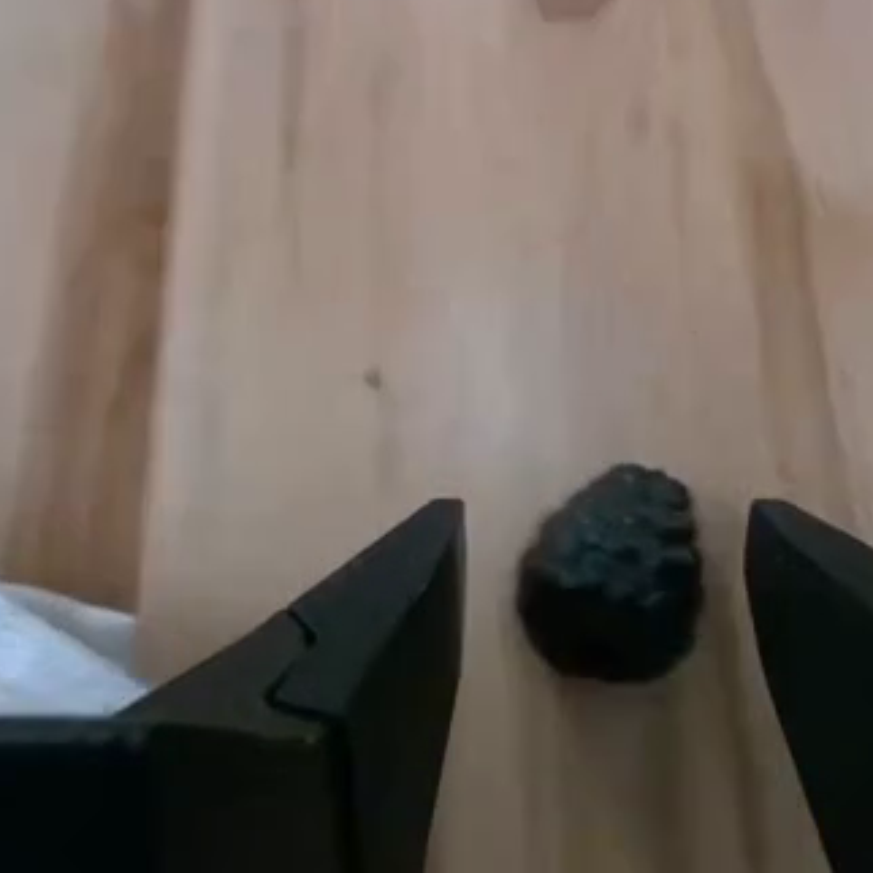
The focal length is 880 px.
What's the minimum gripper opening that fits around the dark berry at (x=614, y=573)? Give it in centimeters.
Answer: around 2.3 cm
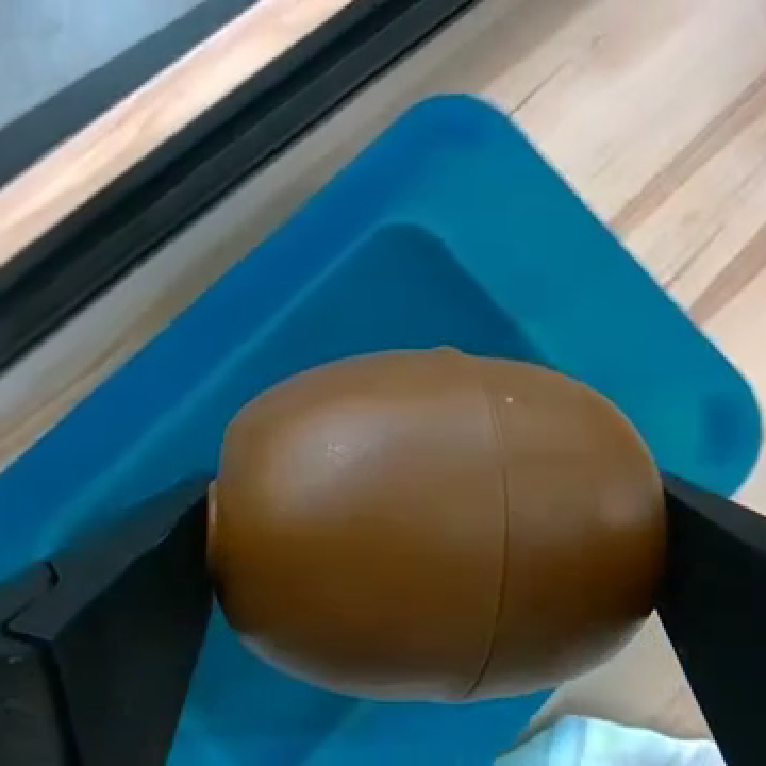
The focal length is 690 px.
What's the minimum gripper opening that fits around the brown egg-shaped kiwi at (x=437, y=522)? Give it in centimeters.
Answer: around 6.0 cm
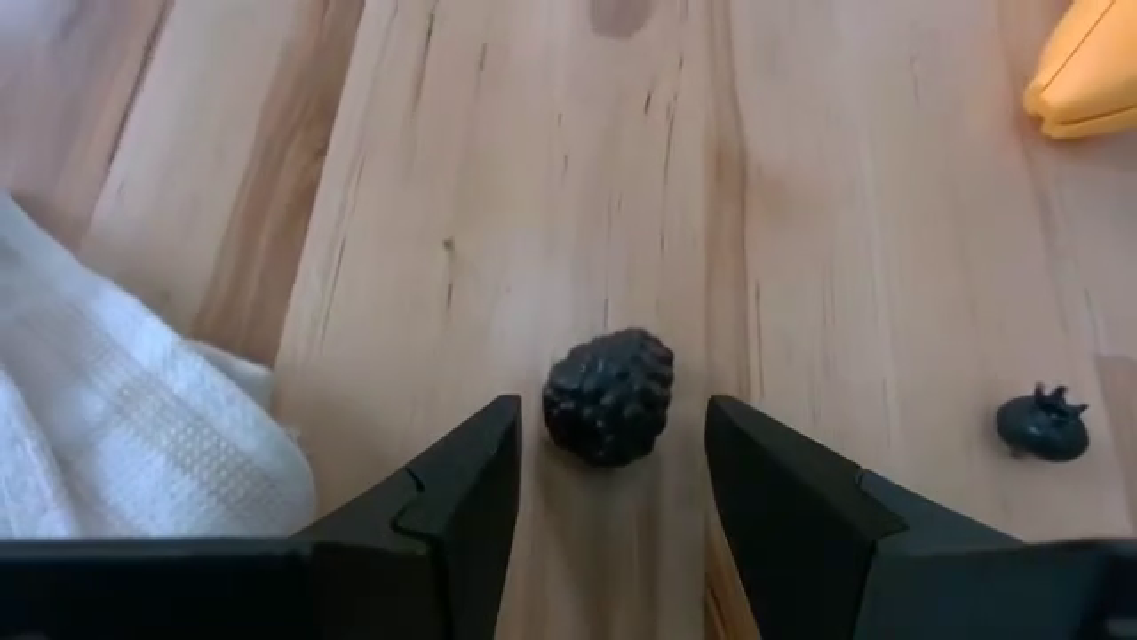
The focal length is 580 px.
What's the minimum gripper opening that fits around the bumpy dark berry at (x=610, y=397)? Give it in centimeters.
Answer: around 2.4 cm
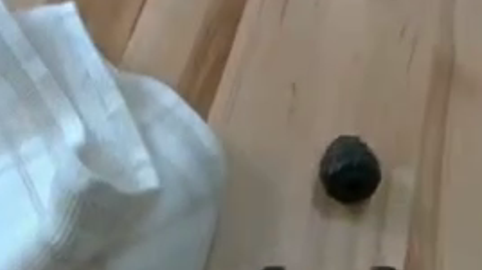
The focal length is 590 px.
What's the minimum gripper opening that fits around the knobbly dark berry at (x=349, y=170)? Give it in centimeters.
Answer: around 2.3 cm
